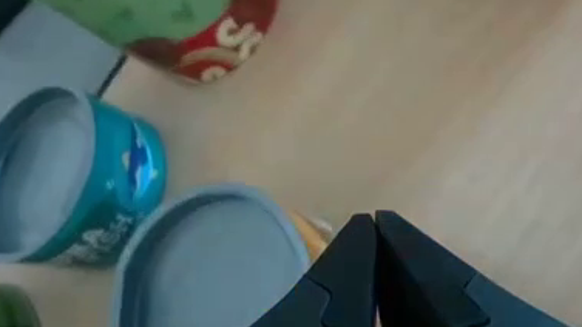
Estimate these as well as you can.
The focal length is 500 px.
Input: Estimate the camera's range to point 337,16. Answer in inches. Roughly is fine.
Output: 7 inches
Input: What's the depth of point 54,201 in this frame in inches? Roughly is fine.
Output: 7 inches
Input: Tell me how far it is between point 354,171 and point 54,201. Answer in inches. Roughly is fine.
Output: 4 inches
